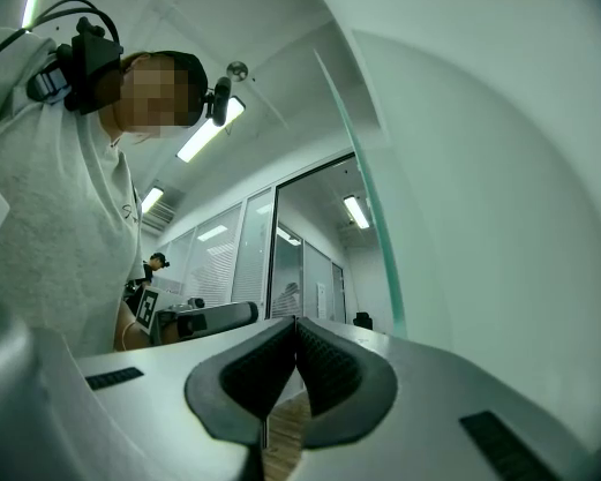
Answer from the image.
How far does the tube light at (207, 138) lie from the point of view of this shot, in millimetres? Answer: Estimated at 1626 mm.
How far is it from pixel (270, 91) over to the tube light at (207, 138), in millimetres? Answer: 1133 mm
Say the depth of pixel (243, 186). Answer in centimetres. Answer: 209.0 cm or so.
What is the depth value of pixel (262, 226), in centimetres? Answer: That's 159.8 cm.
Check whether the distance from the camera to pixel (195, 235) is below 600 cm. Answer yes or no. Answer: Yes
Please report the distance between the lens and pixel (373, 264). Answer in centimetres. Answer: I'd estimate 433.1 cm.
